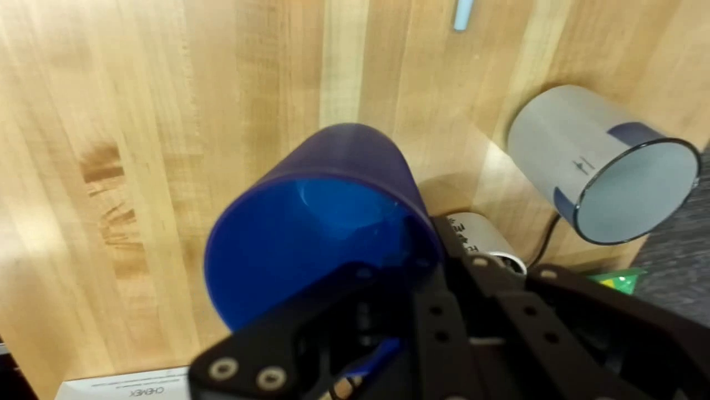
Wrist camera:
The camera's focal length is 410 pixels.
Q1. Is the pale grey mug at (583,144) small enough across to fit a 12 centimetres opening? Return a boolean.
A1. true

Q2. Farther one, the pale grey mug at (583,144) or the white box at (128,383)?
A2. white box

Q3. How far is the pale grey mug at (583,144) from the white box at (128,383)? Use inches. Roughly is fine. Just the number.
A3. 18

